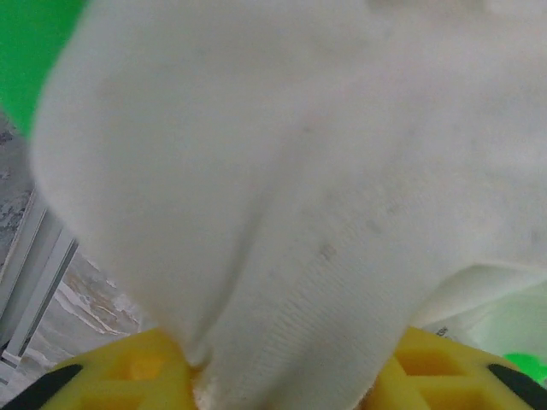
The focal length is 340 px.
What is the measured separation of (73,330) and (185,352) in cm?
20.4

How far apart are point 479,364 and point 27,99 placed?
170mm

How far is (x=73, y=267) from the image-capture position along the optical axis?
202 millimetres

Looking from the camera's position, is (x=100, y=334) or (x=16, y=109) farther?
(x=100, y=334)

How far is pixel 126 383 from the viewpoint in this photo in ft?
0.195

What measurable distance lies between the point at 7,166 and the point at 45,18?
102 mm

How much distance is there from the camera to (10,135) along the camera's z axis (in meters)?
0.172

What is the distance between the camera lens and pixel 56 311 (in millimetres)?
220

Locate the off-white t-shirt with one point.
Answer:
(291,213)

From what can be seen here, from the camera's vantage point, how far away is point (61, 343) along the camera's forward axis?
233 mm

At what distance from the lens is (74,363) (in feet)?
0.213

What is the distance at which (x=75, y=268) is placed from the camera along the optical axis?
202 mm

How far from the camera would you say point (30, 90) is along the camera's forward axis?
0.130m

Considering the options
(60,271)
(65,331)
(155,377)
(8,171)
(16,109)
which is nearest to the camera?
(155,377)

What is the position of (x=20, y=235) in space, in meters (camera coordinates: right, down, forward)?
(-0.156, 0.018, 0.202)

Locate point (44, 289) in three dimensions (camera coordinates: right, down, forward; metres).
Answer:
(-0.151, 0.054, 0.214)

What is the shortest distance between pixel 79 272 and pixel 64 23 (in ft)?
0.466
